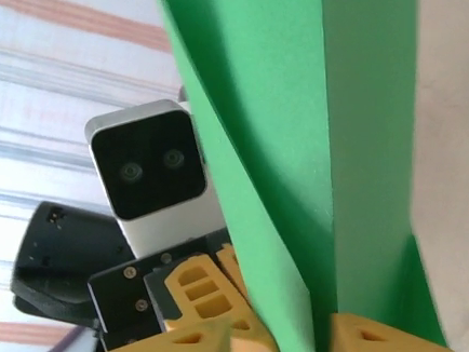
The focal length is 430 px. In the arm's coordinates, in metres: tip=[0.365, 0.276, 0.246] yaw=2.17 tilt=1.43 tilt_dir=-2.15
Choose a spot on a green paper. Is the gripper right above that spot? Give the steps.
Green paper: pixel (309, 205)
Where the gripper would land: (308, 337)
Error right in the image ≈ 0.022 m
Error up in the image ≈ 0.020 m
Image right, in the arm's axes = (cos(yaw), sin(yaw)) = (cos(2.17), sin(2.17)) = (-0.564, 0.826)
Image up, in the arm's axes = (-sin(yaw), cos(yaw)) = (-0.826, -0.564)
Move = error right · image right + error up · image up = 0.022 · (-0.564, 0.826) + 0.020 · (-0.826, -0.564) = (-0.029, 0.007) m
New position = tip + move = (0.365, 0.276) + (-0.029, 0.007) = (0.336, 0.283) m
Length of the move = √((-0.029)² + 0.007²) = 0.030 m
Lined up (within 0.02 m)? 0.030 ≥ 0.02, so no
